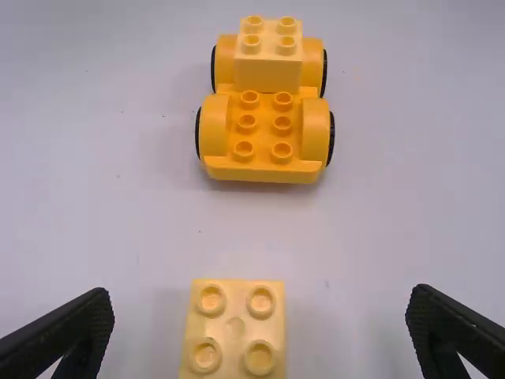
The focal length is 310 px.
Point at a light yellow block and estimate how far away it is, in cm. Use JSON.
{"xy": [269, 47], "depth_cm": 14.4}
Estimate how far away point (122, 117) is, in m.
0.173
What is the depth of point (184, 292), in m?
0.122
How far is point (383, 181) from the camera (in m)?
0.151
